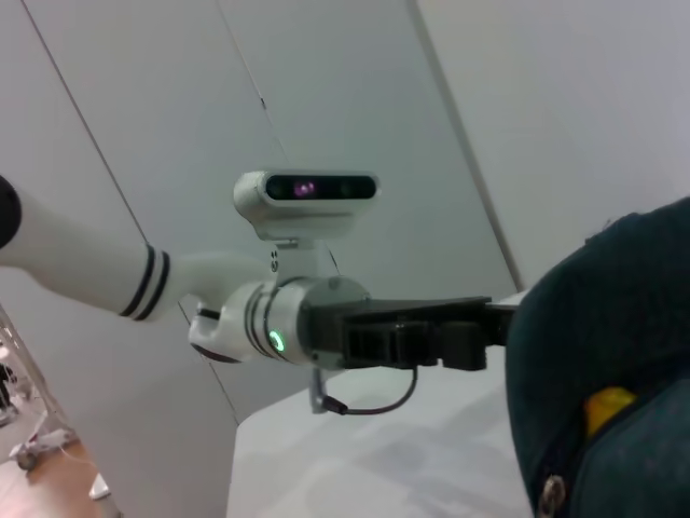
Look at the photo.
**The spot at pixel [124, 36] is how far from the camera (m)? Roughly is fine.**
About 1.41 m.

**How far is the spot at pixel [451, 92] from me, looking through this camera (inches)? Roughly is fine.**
Roughly 56 in from the viewpoint.

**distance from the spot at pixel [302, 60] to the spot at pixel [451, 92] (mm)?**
Around 333 mm, point to point.

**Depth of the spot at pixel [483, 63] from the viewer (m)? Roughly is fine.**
1.15 m from the camera.

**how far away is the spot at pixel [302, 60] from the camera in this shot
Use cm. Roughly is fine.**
Its depth is about 144 cm.

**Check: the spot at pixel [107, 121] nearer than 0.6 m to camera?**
No.

